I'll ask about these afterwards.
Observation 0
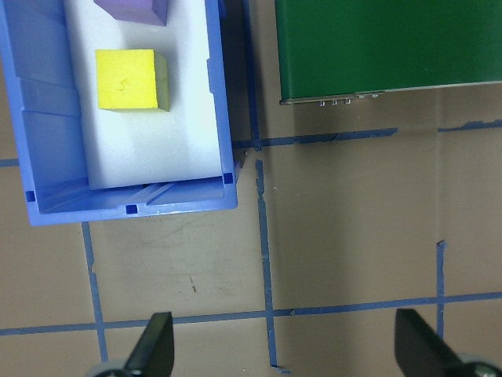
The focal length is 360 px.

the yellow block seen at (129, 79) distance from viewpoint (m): 0.38
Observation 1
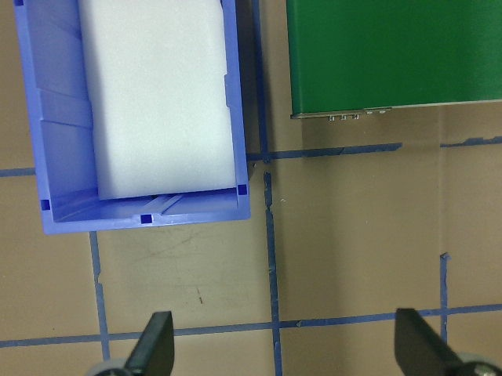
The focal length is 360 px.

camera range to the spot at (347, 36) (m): 0.40
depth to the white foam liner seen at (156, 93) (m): 0.44
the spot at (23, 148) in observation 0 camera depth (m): 0.34
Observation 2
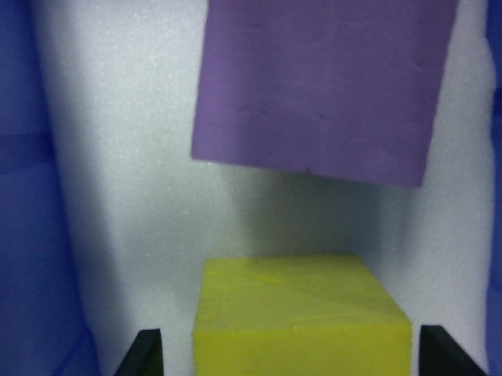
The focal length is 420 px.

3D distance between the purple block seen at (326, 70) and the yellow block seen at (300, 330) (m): 0.07
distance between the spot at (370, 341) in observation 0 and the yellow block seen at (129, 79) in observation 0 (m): 0.46
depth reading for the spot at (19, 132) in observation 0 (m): 0.34
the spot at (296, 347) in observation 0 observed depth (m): 0.52
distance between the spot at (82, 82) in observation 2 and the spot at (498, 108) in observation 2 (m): 0.16
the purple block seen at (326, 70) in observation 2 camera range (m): 0.10
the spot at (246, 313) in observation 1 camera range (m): 0.51
